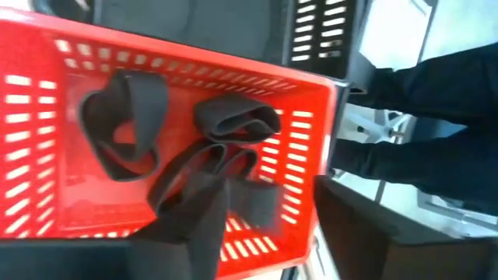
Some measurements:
- required TCP move to reach the red basket near 64,202: Left: 4.4 inches / down: 0.9 inches / forward: 0.8 inches
